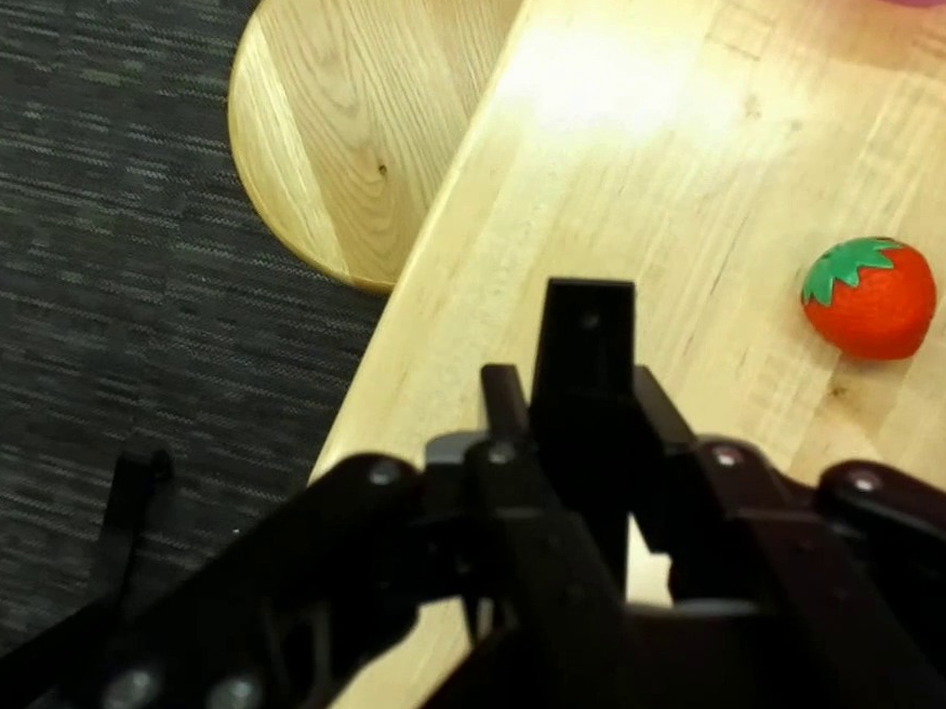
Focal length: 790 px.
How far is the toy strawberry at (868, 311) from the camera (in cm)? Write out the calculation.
Real size ≈ 4.8 cm
Edges: (868, 237), (868, 360)
Size in pixels = 360 − 237 = 123 px
Depth = focal length × real size / size in pixels = 790 × 4.8 / 123 = 30.8 cm
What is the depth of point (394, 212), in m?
0.688
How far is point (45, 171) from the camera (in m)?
1.483
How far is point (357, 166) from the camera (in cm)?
69.2
